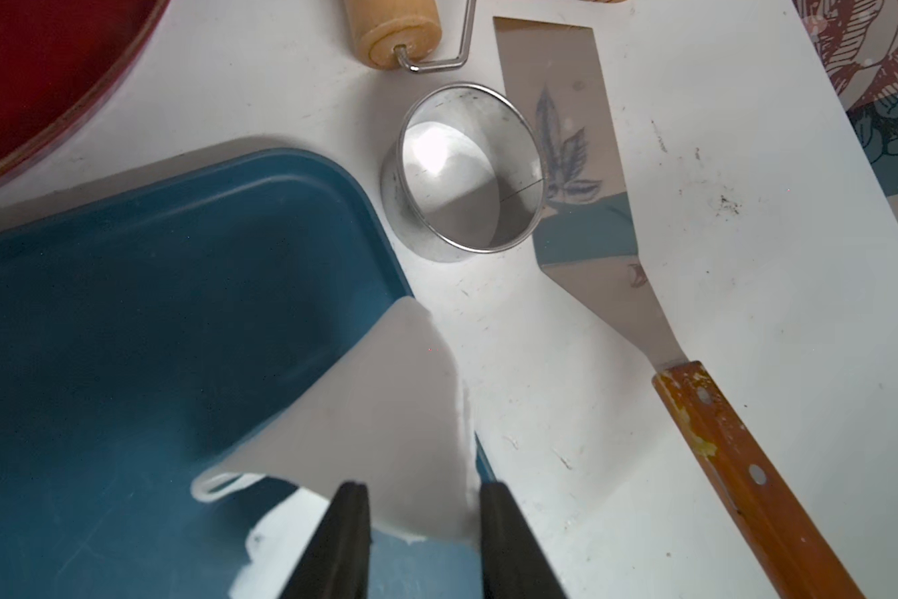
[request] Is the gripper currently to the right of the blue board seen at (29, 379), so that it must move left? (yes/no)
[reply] yes
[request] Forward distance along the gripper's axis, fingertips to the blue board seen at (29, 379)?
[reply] 0.048 m.
